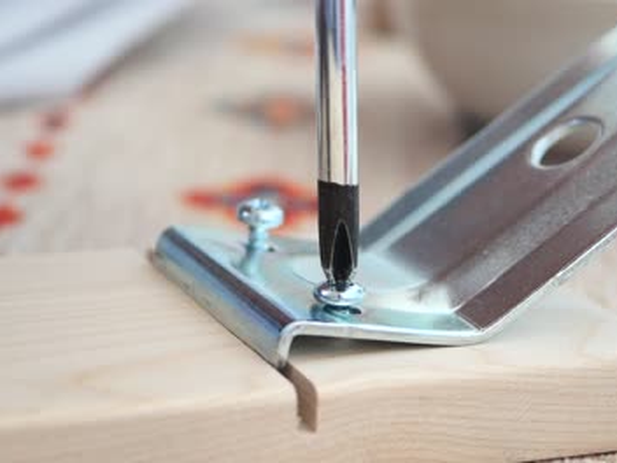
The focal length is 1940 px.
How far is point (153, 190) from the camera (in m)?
0.438
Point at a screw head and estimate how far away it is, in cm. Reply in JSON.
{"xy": [339, 295], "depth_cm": 27.1}
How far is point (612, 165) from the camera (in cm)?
29.0
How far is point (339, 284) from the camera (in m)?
0.272
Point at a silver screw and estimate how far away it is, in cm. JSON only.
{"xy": [260, 220], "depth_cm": 29.7}
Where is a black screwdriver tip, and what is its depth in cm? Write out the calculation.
Position in the image: (339, 232)
Opposite edges: (335, 183), (340, 290)
Size in pixels = sqrt((340 - 335)^2 + (290 - 183)^2) = 107 px
Real size ≈ 1.5 cm
Depth = focal length * real size / size in pixels = 1940 * 1.5 / 107 = 27.2 cm
